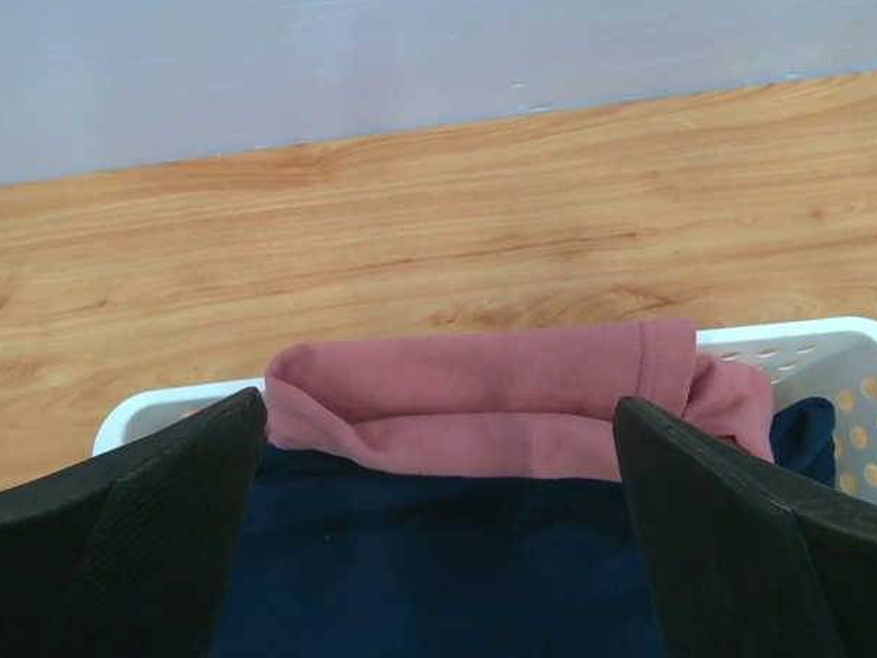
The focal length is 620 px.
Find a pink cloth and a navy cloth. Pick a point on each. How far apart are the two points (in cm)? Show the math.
Pink cloth: pixel (466, 404), depth ≈ 21.7 cm
Navy cloth: pixel (804, 422), depth ≈ 22.1 cm
Gap across the image ≈ 12.2 cm
Depth gap = 22.1 - 21.7 = 0.4 cm
Total distance = sqrt(gap across the image^2 + depth gap^2) = sqrt(12.2^2 + 0.4^2) = 12.2 cm
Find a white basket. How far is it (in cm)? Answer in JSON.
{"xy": [843, 360], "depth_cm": 23.1}
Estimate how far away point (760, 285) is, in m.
0.32
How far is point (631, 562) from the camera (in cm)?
21.7
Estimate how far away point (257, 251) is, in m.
0.35
